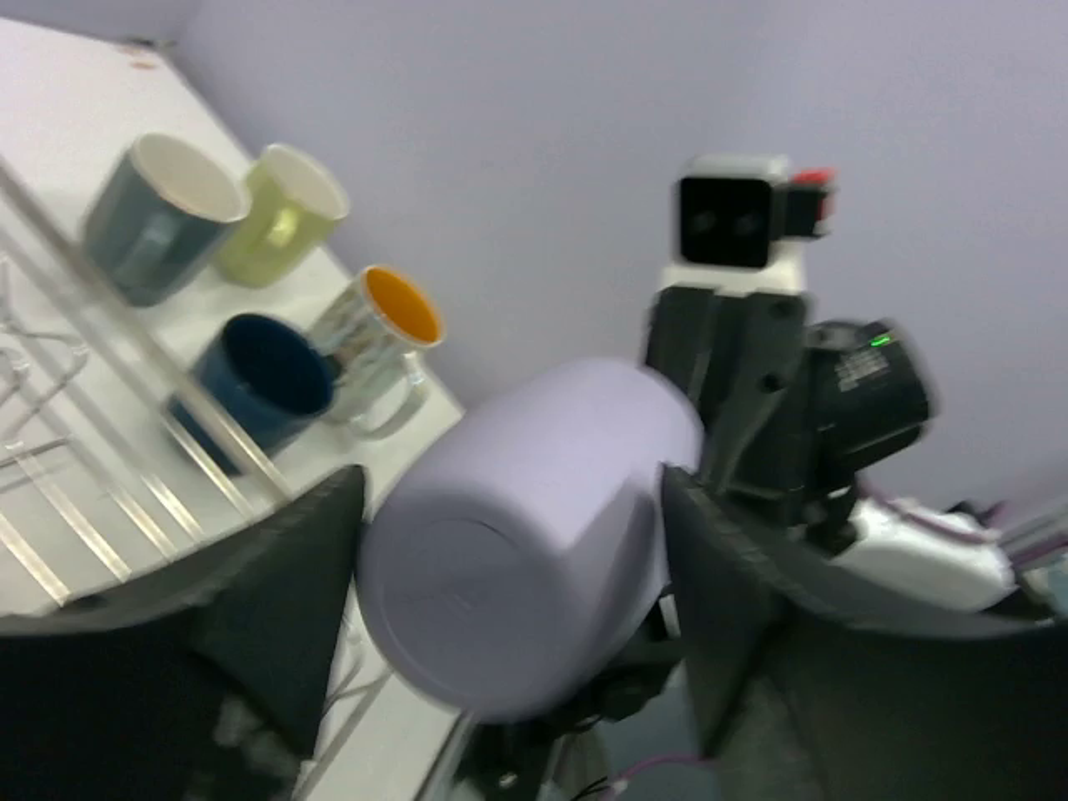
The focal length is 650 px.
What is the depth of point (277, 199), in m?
0.537
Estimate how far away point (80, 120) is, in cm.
56.4
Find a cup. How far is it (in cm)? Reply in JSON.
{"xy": [518, 534], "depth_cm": 12.8}
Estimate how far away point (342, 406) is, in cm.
56.6
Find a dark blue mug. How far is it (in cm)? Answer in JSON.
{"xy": [267, 381], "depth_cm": 49.6}
